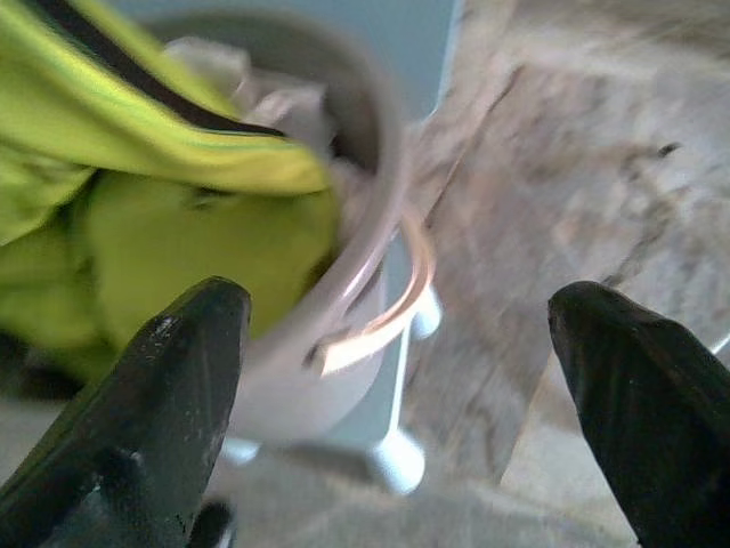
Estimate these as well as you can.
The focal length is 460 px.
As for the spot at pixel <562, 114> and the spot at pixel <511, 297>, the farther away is the spot at pixel <562, 114>.
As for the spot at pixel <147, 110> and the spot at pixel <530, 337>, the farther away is the spot at pixel <530, 337>.
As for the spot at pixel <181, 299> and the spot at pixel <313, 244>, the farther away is the spot at pixel <313, 244>.
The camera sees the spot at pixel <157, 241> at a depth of 25.3 centimetres.
